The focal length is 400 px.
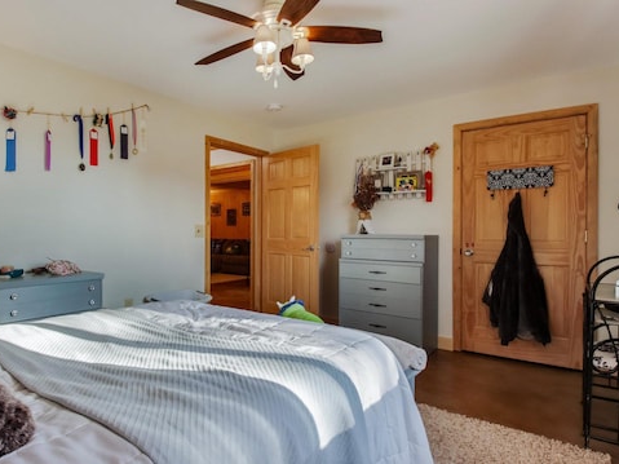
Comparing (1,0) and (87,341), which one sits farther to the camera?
(1,0)

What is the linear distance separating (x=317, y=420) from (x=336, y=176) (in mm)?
3656

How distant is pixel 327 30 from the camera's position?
2107mm

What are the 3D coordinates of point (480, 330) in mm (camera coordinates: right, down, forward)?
(1487, 866, 3702)

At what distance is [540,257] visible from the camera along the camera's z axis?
11.3 feet

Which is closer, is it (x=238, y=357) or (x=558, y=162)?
(x=238, y=357)

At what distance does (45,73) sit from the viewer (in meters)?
2.73

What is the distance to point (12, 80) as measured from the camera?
255 centimetres

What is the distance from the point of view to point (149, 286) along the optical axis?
3.41 m

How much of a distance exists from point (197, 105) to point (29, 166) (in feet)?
5.44

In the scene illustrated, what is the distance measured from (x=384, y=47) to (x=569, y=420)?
99.1 inches

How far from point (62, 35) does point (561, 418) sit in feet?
12.5

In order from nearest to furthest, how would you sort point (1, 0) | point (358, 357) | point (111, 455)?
1. point (111, 455)
2. point (358, 357)
3. point (1, 0)

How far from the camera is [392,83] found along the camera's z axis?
135 inches

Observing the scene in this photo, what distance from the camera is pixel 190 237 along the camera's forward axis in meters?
3.80

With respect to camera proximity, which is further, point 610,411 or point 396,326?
point 396,326

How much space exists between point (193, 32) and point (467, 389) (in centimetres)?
296

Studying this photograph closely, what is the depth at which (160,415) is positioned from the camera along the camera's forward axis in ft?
2.65

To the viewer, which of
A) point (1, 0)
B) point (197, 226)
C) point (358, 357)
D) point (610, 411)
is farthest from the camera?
point (197, 226)

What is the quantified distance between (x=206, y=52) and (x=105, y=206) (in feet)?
4.70

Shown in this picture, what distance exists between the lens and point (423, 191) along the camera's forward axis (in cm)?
394

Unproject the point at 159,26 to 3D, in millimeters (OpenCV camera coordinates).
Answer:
(-910, -1243, 2356)

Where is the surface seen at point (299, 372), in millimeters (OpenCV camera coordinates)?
(-31, 385, 1100)
